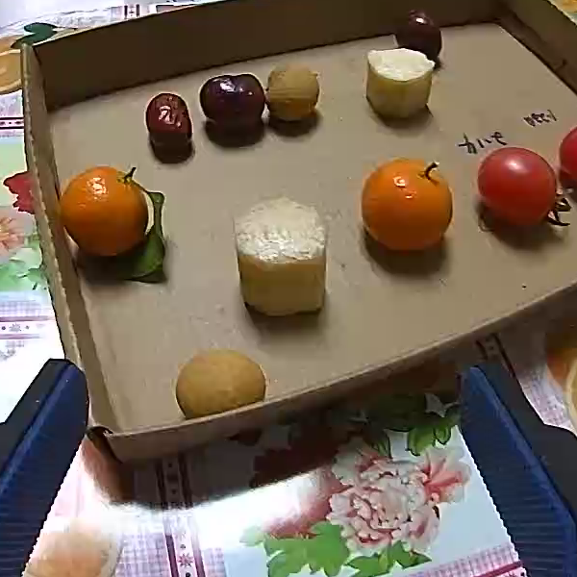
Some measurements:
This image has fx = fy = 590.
Taking the pale cut chunk as reference, the leafy mandarin appears on the left side in the photo.
Which way the brownish fruit near (291, 91) moves to reach the leafy mandarin, left or right in the image: left.
In image terms, the vertical direction the leafy mandarin must move to reach the tan round fruit near (222, 383) is down.
Pushing the brownish fruit near (291, 91) to the tan round fruit near (222, 383) moves it, in depth from the camera, closer
The way the tan round fruit near (222, 383) must go, vertically in the frame, to land at the pale cut chunk is up.
In image terms, the vertical direction the brownish fruit near (291, 91) must move to reach the leafy mandarin is down.
Measured against the leafy mandarin, the tan round fruit near (222, 383) falls to the right in the image.
